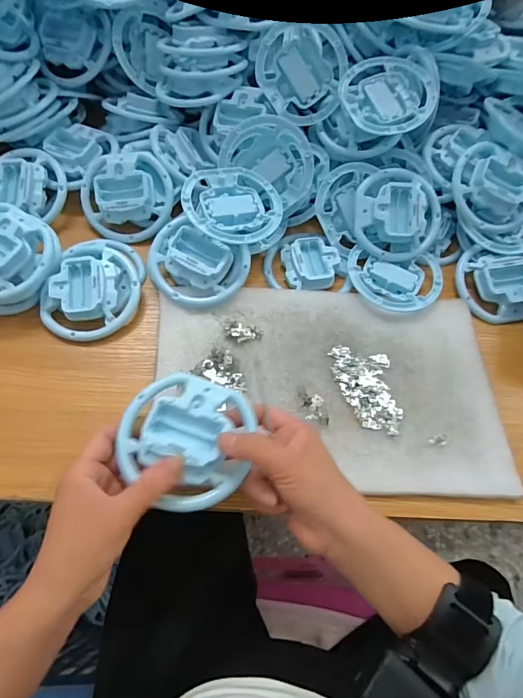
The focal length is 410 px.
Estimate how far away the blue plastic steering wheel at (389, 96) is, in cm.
46.7
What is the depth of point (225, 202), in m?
0.432
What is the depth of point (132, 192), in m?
0.459
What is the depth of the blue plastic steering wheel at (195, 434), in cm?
31.1
